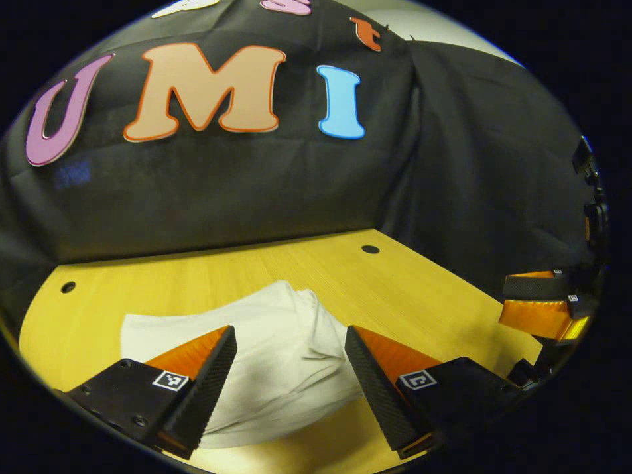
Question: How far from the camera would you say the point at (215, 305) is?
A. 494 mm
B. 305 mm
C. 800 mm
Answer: B

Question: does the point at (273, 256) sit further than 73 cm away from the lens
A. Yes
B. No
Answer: B

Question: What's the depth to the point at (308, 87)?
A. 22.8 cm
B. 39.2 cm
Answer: B

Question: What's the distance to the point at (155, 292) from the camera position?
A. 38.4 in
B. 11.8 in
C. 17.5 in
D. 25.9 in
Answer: B

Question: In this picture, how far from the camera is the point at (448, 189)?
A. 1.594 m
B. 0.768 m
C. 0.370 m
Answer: B

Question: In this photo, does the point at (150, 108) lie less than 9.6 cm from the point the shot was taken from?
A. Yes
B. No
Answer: B

